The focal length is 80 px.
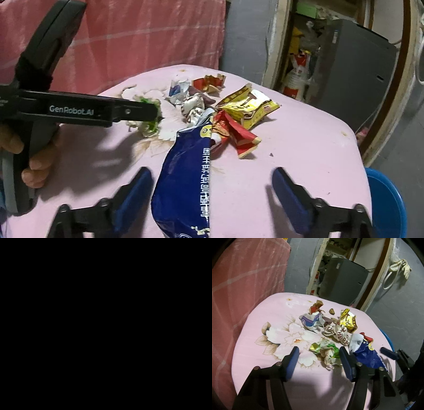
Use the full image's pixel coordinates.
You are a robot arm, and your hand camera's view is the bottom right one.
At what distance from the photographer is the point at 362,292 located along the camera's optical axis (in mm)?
1073

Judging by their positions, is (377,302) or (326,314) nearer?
(326,314)

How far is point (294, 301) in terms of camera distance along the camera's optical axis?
0.222 m

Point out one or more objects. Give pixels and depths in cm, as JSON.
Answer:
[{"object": "crumpled green wrapper", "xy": [327, 350], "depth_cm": 10.8}]

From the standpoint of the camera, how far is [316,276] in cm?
132.8

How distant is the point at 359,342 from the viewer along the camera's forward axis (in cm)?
14.0

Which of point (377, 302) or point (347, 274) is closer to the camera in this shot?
point (377, 302)

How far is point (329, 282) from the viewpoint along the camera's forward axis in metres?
1.111

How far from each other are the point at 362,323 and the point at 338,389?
0.789 ft

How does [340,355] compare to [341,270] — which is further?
[341,270]

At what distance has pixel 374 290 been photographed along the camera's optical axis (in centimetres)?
70.7

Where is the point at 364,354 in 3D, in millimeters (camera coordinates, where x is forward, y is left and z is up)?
(126, -85, -51)

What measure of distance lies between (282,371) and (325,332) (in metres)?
0.119

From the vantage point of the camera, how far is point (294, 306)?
8.16 inches

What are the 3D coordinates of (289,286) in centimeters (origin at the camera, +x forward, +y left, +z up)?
(58.3, 24.3, 33.9)

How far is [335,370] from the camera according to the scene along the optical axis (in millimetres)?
113

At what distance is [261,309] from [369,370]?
0.238 m

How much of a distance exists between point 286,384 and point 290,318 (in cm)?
13.5
